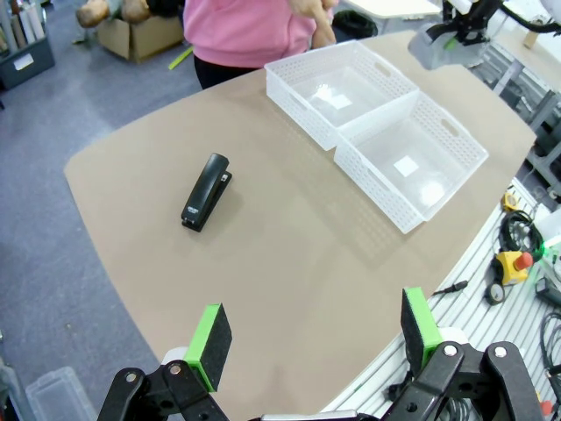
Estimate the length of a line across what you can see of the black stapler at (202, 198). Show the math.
Actual size ≈ 11.9 cm
Edges: (187, 226), (225, 158)
Size in pixels = √((225 - 187)² + (226 - 158)²) = 78 px
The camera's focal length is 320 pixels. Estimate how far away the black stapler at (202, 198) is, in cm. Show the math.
Depth = focal length · actual size / size in pixels = 320 · 11.9 / 78 = 48.8 cm
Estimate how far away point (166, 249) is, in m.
0.458
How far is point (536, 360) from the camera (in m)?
0.570
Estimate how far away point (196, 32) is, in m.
0.717
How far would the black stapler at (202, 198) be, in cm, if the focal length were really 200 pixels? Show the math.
Depth = focal length · actual size / size in pixels = 200 · 11.9 / 78 = 30.5 cm
